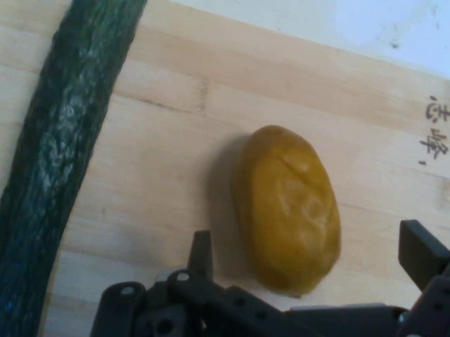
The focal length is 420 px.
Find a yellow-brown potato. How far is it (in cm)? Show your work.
Pixel: (288, 206)
Endpoints: (264, 126), (308, 292)
Span in the image = sqrt((308 - 264)**2 + (292 - 126)**2) = 172 px
True span ~ 8.5 cm
Distance from the camera = focal length * true span / span in the image = 420 * 8.5 / 172 = 20.8 cm
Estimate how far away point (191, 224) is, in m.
0.246
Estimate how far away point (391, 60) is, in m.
0.287
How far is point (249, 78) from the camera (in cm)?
26.7
